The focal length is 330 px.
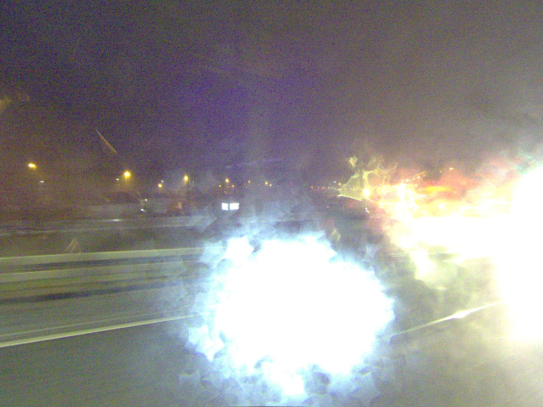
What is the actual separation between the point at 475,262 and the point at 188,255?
4.01m

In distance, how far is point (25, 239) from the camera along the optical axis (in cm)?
759

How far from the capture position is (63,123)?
10.7 metres

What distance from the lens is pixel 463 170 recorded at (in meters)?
22.3

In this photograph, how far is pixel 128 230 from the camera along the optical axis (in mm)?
9178

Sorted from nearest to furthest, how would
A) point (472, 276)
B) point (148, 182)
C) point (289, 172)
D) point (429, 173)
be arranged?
point (472, 276) → point (148, 182) → point (289, 172) → point (429, 173)

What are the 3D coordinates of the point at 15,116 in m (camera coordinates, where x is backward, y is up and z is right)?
(-10.93, 2.73, -8.43)

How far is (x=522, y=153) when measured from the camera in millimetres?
13552

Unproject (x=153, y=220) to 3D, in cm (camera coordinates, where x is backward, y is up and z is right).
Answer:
(-911, -44, -323)

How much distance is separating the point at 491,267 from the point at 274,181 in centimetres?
1452

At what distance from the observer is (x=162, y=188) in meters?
10.1

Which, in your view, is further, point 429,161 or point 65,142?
point 429,161

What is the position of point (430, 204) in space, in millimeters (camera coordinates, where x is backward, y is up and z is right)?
(-18958, -27, 8979)

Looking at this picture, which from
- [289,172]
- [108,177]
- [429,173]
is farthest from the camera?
[429,173]

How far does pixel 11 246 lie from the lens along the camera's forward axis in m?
7.35

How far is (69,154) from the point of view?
1153cm

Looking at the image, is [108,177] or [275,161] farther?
[275,161]

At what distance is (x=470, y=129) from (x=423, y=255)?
12798mm

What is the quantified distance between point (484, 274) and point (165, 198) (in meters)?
8.56

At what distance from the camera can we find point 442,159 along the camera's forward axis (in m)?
22.1

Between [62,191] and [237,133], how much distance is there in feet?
30.4

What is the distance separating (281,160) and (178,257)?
1391cm

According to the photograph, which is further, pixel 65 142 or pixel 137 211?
pixel 65 142
